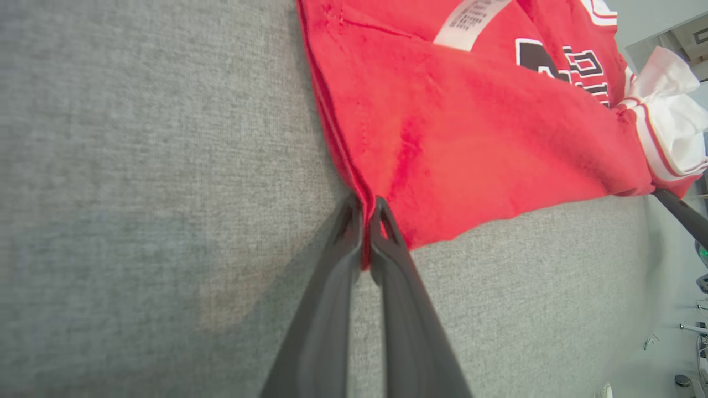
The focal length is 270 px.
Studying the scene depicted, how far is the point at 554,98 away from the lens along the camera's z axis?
0.157 metres

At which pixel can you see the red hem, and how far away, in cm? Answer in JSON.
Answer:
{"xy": [365, 193], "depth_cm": 9.8}

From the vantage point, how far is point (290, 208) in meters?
0.089

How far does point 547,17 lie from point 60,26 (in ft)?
0.930

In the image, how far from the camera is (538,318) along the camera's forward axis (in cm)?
15.6

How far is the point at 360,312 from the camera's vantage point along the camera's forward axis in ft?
0.322

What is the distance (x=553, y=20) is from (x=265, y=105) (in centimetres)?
25.2

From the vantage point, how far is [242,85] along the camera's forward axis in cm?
8.5

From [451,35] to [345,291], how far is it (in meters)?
0.125

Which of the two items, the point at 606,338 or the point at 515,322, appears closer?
the point at 515,322

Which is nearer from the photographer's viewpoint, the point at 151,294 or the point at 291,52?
the point at 151,294

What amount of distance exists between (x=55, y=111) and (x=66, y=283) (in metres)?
0.042

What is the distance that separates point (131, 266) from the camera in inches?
2.66

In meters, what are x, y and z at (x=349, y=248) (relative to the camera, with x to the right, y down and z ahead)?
(-0.001, 0.016, 0.077)

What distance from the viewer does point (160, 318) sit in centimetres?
7.0

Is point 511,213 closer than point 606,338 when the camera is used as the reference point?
Yes

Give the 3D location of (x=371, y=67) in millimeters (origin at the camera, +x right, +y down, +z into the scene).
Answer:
(8, -53, 112)

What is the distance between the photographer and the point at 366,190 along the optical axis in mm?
98
